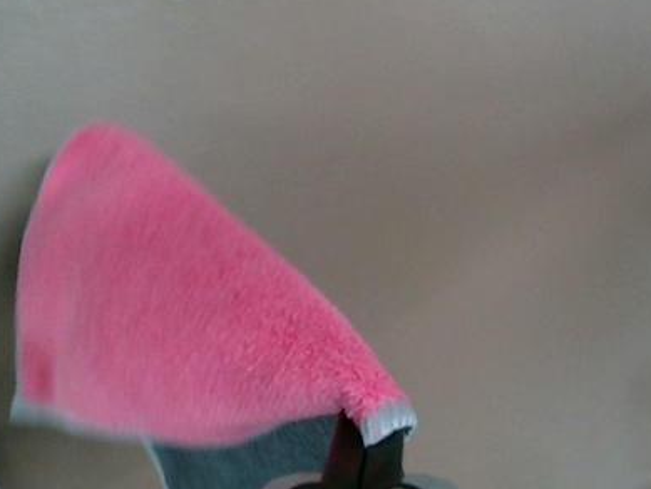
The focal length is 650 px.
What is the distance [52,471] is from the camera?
422mm

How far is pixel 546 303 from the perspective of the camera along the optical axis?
0.639 metres

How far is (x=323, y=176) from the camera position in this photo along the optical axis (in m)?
0.493

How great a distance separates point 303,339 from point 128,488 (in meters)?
0.339

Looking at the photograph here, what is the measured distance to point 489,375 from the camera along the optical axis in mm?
608

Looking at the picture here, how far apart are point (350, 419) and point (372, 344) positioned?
384 millimetres

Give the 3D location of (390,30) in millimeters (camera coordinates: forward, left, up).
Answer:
(507, -52, 171)

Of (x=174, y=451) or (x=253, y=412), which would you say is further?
(x=174, y=451)

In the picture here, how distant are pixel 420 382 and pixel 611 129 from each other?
0.347 metres

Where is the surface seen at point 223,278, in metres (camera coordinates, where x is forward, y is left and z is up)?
(0.187, 0.028, -0.009)

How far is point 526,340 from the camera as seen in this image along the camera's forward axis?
2.065ft

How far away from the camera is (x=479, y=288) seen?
0.589 meters

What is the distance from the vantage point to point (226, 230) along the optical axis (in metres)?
0.198

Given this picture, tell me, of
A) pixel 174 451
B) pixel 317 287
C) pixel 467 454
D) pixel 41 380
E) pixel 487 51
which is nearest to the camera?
pixel 174 451

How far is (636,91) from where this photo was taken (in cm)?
68.2

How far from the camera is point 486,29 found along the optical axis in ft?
1.831

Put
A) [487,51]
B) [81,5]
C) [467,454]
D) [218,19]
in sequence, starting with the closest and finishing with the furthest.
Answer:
[81,5]
[218,19]
[487,51]
[467,454]

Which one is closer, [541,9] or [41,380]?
[41,380]

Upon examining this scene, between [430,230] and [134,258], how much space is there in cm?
36.4

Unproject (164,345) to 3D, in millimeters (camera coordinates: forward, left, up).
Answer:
(194, 45, -29)

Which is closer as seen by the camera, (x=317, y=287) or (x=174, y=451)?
(x=174, y=451)

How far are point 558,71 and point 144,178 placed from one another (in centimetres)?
49.0

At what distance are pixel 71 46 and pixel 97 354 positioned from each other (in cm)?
24.4
